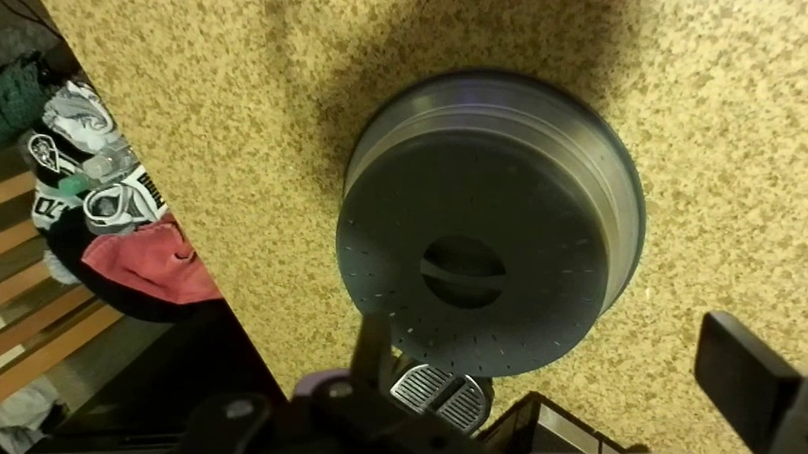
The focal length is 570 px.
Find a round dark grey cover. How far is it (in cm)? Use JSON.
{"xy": [478, 177], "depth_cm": 38.4}
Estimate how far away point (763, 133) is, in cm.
40.3
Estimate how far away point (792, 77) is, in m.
0.380
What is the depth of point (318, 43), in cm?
45.3
